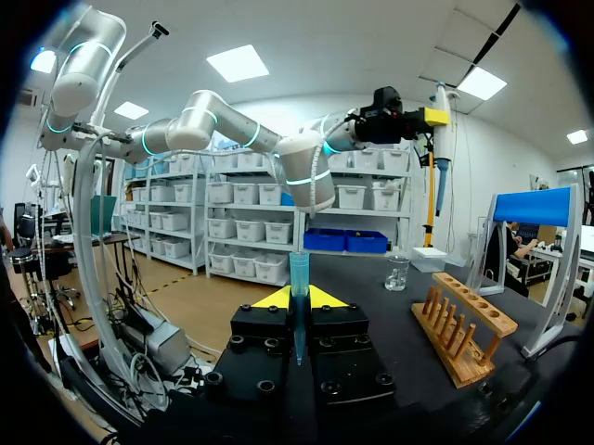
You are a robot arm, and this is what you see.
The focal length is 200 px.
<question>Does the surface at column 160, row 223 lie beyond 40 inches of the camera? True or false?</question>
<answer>true</answer>
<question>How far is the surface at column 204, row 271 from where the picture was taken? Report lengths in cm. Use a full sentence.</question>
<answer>The surface at column 204, row 271 is at a depth of 243.7 centimetres.</answer>
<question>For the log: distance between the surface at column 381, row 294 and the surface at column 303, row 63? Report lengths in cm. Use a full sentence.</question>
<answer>The surface at column 381, row 294 and the surface at column 303, row 63 sit about 242.2 centimetres from each other.</answer>
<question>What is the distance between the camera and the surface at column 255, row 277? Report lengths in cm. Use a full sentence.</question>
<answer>From the lens, the surface at column 255, row 277 is about 211.4 centimetres away.</answer>
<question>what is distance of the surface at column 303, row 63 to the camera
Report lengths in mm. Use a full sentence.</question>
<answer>The distance from the camera to the surface at column 303, row 63 is 1792 millimetres.</answer>
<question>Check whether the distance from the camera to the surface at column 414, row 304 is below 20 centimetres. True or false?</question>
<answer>false</answer>
